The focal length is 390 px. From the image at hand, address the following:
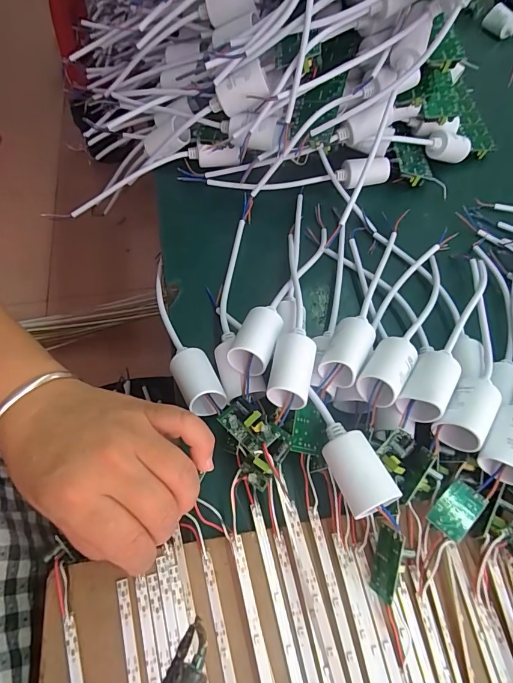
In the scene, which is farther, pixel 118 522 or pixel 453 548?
pixel 453 548

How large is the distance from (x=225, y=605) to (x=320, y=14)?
42.6 cm

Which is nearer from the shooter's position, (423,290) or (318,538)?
(318,538)

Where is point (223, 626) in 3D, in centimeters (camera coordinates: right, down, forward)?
(-1.9, 16.0, 21.7)

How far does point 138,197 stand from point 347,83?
1195 millimetres

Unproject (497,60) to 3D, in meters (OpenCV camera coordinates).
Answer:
(0.375, -0.438, 0.605)

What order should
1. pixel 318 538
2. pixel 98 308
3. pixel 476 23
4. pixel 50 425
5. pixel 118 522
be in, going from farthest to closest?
1. pixel 98 308
2. pixel 476 23
3. pixel 318 538
4. pixel 50 425
5. pixel 118 522

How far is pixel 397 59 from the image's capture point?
0.327 m

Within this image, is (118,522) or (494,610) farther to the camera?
(494,610)

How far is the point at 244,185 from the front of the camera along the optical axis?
395 millimetres

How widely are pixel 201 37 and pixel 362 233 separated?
0.825 feet

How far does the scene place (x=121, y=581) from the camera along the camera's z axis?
0.225 meters

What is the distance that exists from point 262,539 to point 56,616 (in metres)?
0.121

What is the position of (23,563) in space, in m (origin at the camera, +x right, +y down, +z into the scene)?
(-0.151, 0.144, 0.252)

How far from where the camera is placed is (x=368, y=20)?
1.092 feet

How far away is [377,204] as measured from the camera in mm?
430

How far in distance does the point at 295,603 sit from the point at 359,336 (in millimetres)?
166

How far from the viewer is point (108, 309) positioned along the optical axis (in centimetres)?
113.2

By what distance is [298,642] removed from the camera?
216mm

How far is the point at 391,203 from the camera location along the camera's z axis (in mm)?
427

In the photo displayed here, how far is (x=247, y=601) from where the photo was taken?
21.9 cm

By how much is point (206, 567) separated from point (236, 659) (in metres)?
0.047

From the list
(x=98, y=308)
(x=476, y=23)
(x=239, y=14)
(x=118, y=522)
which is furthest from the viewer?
(x=98, y=308)
